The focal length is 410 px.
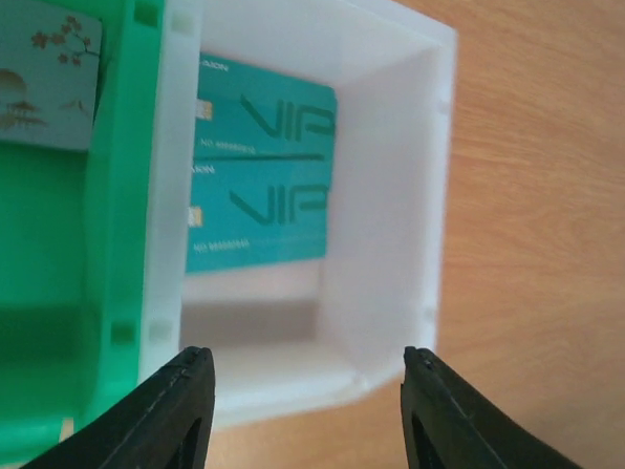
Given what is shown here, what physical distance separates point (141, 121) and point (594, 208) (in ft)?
1.430

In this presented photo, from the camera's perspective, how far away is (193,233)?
191mm

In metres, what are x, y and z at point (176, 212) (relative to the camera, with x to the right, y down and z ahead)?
(-0.039, -0.006, 0.118)

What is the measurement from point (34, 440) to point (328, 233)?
0.157 meters

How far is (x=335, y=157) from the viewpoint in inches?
9.03

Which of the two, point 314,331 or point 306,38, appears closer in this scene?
point 306,38

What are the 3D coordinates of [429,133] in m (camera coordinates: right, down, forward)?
(0.051, -0.044, 0.178)

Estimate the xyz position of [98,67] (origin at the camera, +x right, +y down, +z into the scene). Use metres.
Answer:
(-0.089, -0.069, 0.165)

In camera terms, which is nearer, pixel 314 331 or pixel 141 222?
pixel 141 222

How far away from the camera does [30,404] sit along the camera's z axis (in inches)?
5.73

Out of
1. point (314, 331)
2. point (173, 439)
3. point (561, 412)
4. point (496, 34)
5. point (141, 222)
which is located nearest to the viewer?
point (173, 439)

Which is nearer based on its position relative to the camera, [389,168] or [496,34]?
[389,168]

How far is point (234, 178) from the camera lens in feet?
0.654

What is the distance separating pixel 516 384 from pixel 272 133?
0.297m

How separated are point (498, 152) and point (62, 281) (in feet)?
1.000

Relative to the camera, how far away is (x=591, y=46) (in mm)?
388

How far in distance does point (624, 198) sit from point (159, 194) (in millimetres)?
493

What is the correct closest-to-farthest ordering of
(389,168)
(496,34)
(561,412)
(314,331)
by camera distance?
(389,168), (314,331), (496,34), (561,412)

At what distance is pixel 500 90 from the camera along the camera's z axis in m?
0.319

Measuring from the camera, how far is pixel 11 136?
149 millimetres

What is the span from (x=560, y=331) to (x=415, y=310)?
281 mm

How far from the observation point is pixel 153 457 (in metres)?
0.067

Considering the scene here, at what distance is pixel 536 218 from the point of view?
0.352 metres
